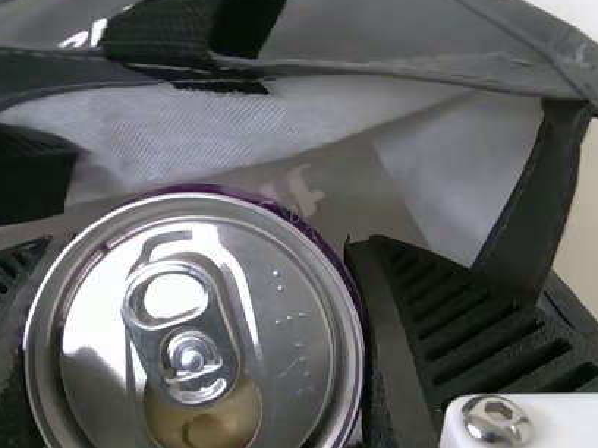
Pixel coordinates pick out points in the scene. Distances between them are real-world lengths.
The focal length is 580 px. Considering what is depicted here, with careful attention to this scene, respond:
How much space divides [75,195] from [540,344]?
5.66 inches

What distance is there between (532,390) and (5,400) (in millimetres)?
71

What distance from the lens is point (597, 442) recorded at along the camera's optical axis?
6.4cm

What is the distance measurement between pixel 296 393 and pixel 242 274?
21mm

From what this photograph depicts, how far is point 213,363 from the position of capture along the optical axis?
8.8 cm

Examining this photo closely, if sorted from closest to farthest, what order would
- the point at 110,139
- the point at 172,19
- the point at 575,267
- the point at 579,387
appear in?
the point at 579,387 < the point at 172,19 < the point at 110,139 < the point at 575,267

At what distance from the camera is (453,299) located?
0.10 m

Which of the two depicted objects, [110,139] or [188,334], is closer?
[188,334]

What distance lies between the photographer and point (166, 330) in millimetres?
86

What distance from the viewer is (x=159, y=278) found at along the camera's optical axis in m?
0.09

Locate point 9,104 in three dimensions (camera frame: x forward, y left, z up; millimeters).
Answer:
(162, 85, 35)

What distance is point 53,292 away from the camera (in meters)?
0.09

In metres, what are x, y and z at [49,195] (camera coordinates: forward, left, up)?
(0.168, 0.075, 0.009)

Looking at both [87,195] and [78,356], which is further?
[87,195]

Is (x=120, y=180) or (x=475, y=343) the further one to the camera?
(x=120, y=180)

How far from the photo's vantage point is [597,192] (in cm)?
36.7

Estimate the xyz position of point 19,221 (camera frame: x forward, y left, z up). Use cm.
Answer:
(16.3, 8.2, 0.1)

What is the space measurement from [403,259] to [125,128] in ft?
0.31

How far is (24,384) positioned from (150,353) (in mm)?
20

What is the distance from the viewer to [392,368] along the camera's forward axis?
0.270 ft

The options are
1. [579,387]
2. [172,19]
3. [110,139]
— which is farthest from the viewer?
[110,139]

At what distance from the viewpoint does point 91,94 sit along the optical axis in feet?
0.52

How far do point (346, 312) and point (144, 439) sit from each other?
38 millimetres
